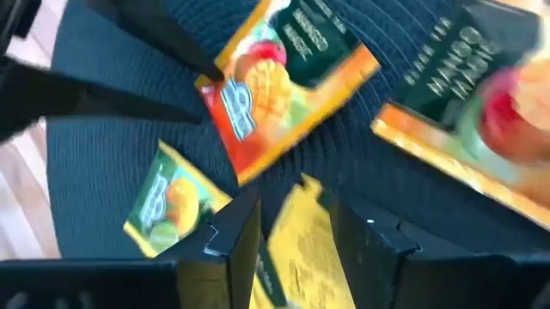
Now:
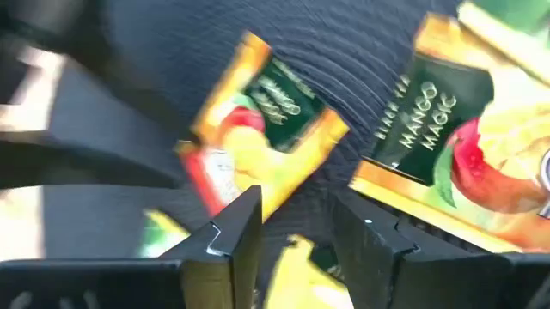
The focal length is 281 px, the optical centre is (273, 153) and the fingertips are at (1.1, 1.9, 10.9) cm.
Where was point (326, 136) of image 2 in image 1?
[354, 74]
